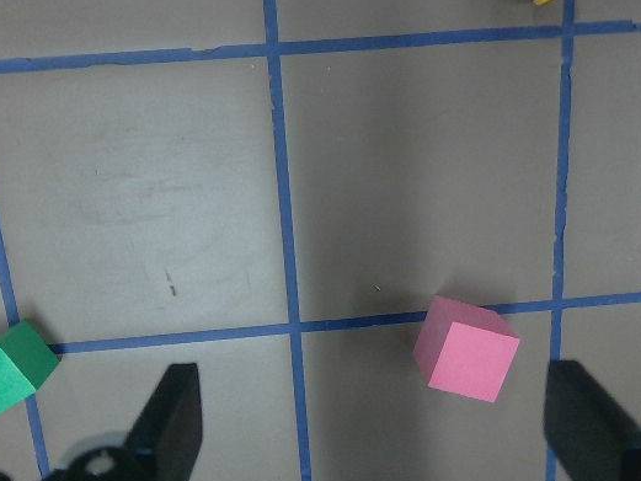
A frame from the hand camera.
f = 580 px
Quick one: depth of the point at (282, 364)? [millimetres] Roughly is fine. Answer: 520
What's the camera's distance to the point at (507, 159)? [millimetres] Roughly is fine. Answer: 483
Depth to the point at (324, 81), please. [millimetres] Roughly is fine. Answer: 460
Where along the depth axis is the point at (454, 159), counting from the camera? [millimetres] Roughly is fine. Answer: 481
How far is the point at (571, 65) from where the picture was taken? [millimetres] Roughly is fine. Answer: 466
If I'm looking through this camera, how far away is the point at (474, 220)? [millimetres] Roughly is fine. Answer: 495
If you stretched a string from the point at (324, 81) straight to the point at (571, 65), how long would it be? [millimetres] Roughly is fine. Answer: 204
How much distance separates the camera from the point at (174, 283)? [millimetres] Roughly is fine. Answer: 496
